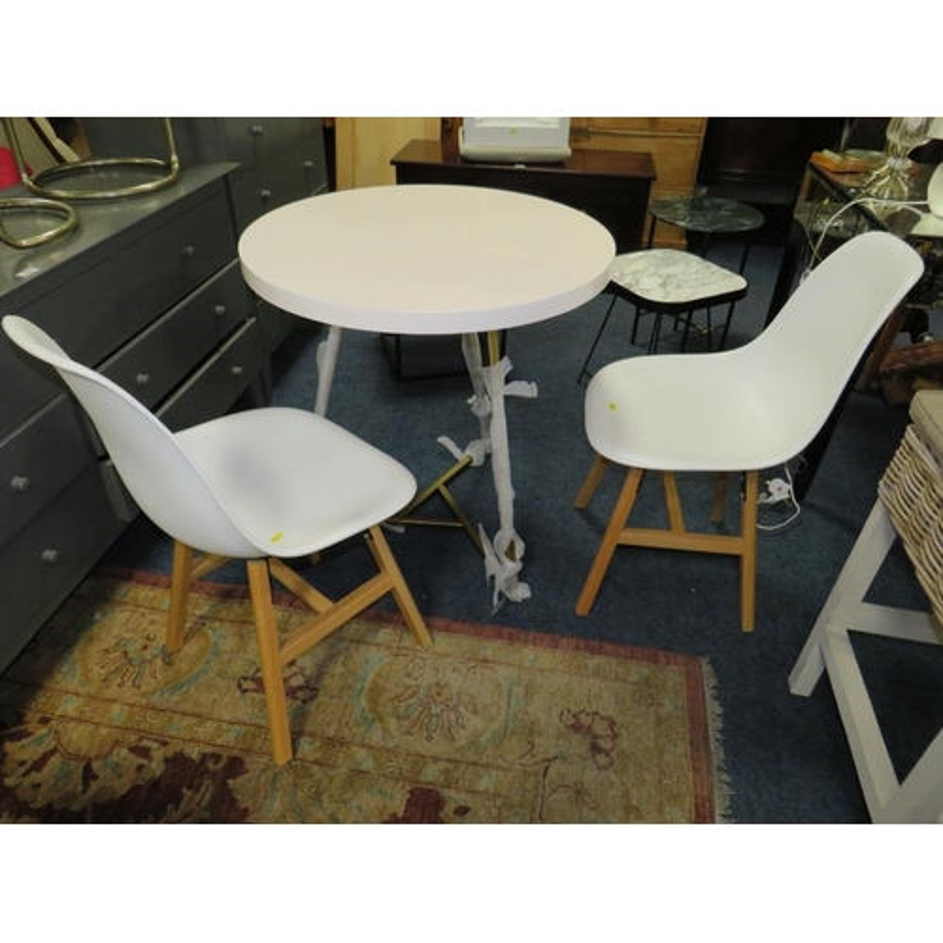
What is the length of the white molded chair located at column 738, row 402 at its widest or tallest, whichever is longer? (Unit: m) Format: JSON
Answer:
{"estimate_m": 0.95}
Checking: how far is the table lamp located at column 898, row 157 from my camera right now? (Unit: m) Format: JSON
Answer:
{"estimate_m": 2.13}
